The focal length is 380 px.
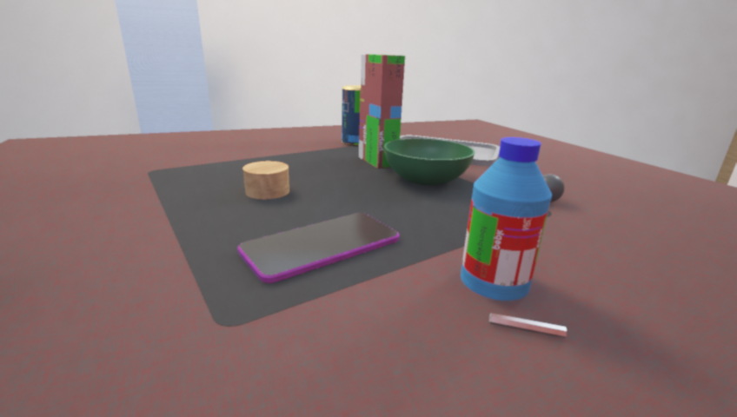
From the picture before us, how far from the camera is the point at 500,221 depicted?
29.8 centimetres

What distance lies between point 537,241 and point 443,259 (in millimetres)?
101

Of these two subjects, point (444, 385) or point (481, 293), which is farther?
point (481, 293)

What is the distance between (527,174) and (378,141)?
385 millimetres

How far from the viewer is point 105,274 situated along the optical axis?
13.30 inches

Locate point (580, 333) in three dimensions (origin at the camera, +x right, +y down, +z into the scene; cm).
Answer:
(16.0, 9.5, 28.7)

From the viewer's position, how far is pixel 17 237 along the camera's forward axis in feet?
1.298

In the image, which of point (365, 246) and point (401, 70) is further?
point (401, 70)

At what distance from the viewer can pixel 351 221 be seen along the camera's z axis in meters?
0.441

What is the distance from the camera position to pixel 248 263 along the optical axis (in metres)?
0.356

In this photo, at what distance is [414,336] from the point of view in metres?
0.277

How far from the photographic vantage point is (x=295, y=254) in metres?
0.364

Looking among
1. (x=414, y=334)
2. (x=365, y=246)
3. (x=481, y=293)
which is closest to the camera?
(x=414, y=334)

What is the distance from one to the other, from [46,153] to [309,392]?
0.752 m

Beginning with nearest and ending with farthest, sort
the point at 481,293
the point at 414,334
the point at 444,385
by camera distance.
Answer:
1. the point at 444,385
2. the point at 414,334
3. the point at 481,293

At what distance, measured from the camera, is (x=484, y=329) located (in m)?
0.287

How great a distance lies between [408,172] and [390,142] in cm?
9.4

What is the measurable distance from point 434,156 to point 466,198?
0.472 feet

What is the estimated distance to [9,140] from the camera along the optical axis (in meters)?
0.772

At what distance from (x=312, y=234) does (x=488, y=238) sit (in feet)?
0.612

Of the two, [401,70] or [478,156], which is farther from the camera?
[478,156]

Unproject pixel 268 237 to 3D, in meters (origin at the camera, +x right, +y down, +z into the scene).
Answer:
(-0.105, 0.030, 0.396)

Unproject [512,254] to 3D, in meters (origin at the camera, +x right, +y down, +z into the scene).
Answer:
(0.116, 0.037, 0.305)
